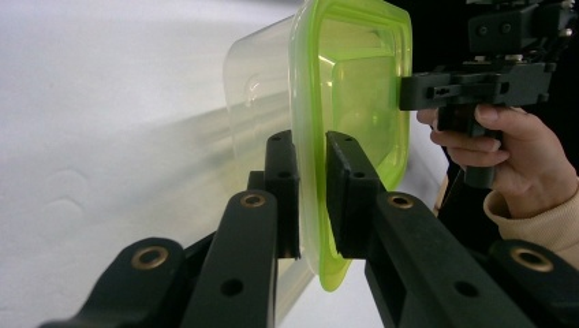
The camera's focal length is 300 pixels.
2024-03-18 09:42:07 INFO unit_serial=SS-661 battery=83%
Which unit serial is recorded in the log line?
The recorded unit serial is SS-661.

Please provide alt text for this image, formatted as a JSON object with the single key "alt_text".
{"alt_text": "Black gripper jaws hold the rim of a clear plastic container with a green lid, while a hand operates another black gripper at the right."}

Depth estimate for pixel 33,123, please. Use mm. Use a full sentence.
Pixel 33,123 is at a depth of 103 millimeters.

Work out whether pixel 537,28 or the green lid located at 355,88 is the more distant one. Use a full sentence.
Checking pixel 537,28 against the green lid located at 355,88, the farther from the camera turns out to be pixel 537,28.

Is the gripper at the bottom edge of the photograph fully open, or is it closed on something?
Closed on something

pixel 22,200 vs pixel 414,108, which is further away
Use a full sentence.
Of the pair pixel 22,200 and pixel 414,108, the one farther out is pixel 414,108.

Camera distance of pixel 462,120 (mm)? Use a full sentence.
The picture puts pixel 462,120 at a depth of 264 millimeters.

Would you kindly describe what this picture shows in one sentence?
A pair of black gripper jaws grasps the edge of a translucent plastic container with a bright green lid, while a person's hand holds a second black device against its other side, with a pale surface in the background.

